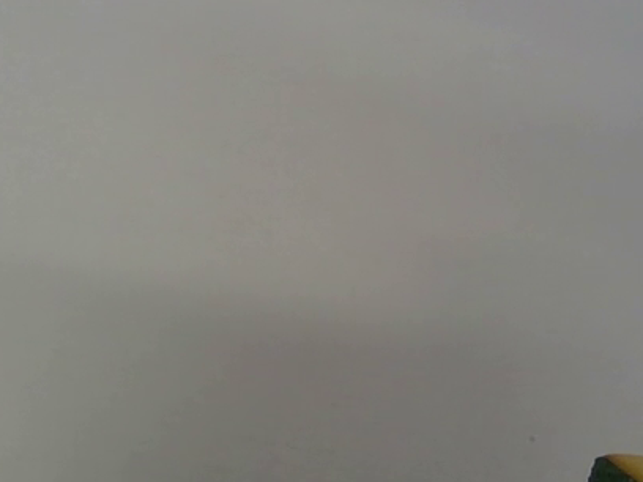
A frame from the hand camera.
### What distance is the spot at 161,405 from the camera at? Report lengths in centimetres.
16.2

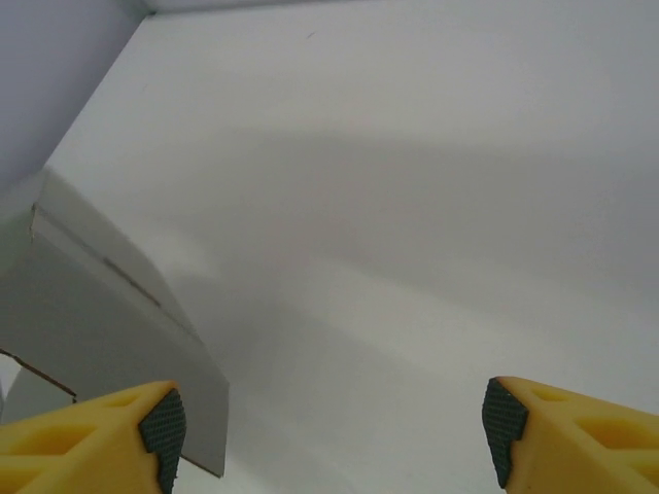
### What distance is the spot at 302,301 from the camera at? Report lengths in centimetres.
33.1

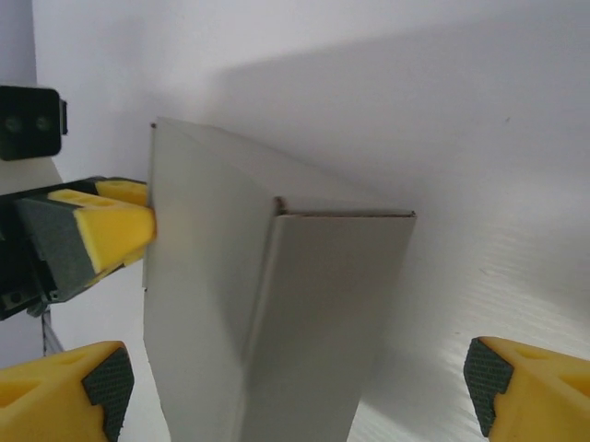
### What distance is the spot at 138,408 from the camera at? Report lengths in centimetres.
35.7

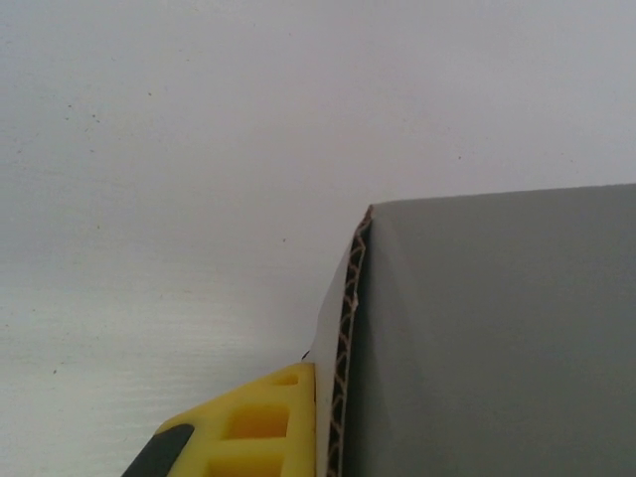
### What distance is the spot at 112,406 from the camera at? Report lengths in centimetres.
16.1

